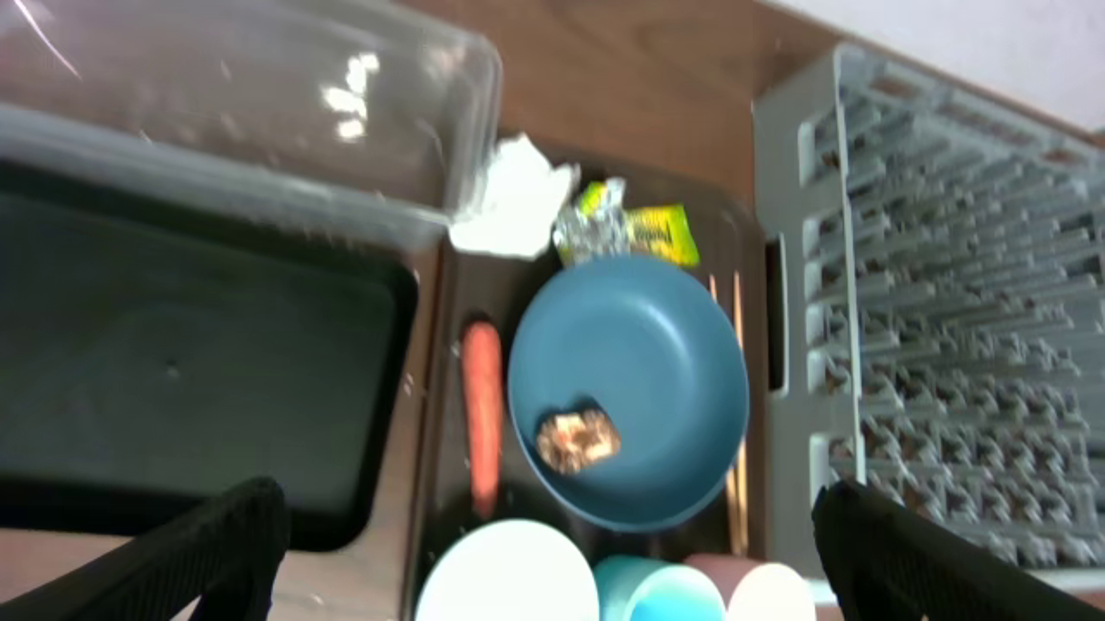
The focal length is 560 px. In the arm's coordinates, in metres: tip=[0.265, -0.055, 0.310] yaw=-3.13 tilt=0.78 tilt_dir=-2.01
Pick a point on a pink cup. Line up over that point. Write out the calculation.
Pink cup: pixel (765, 589)
Spot straight below the gripper: (368, 456)
Gap right in the picture ≈ 0.256 m
Gap up in the picture ≈ -0.086 m
Picture right, in the arm's axes = (cos(yaw), sin(yaw)) = (cos(-3.13), sin(-3.13)) = (-1.000, -0.012)
Picture up, in the arm's axes = (-sin(yaw), cos(yaw)) = (0.012, -1.000)
Move = gap right × picture right + gap up × picture up = 0.256 × (-1.000, -0.012) + (-0.086) × (0.012, -1.000) = (-0.257, 0.083) m
Target = tip + move = (0.265, -0.055) + (-0.257, 0.083) = (0.008, 0.028) m
Distance to move = √((-0.257)² + 0.083²) = 0.270 m
Lined up already (within 0.02 m)? 0.270 ≥ 0.02, so no
